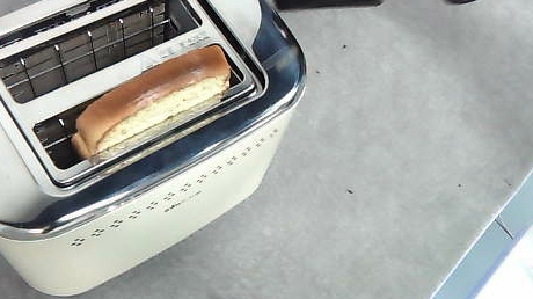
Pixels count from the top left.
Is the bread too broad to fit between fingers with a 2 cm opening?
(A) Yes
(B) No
A

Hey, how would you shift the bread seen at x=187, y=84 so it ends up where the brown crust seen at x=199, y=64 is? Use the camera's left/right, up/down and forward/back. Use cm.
0.8 cm right; 1.4 cm up; 0.5 cm forward.

